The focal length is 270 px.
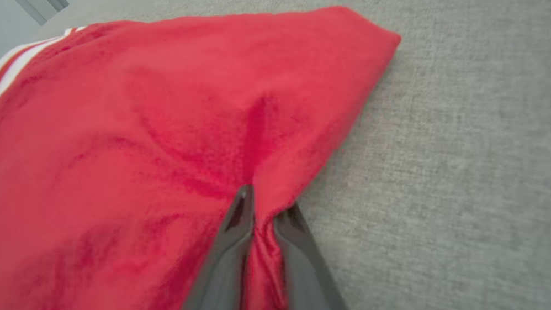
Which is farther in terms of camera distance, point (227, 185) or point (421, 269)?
point (227, 185)

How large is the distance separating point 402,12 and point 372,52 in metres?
0.049

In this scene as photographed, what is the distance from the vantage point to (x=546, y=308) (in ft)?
0.213

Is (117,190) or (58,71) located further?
(58,71)

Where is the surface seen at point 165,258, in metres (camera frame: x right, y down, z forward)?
(-0.035, 0.033, 0.083)

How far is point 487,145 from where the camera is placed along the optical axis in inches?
3.56

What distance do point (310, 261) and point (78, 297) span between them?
0.081 m

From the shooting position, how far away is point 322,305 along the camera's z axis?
58 millimetres

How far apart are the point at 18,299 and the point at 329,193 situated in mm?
117

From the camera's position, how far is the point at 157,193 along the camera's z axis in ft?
0.304

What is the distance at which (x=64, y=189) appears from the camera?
9.7 centimetres

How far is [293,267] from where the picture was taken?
67 mm

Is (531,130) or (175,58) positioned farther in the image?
(175,58)

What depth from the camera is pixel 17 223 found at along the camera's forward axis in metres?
0.095

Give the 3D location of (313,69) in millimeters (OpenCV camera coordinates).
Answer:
(14, -31, 103)

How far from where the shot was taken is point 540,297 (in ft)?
0.218

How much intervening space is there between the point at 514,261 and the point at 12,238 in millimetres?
165

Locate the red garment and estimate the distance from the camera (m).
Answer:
(121, 148), 0.100 m
